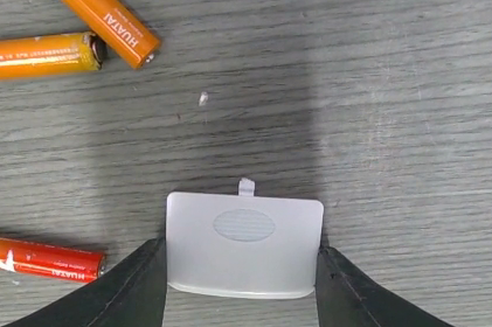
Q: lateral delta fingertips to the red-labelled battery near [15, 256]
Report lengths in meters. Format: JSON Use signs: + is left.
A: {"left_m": 0.070}
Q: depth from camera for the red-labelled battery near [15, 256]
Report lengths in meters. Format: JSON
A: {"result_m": 0.142}
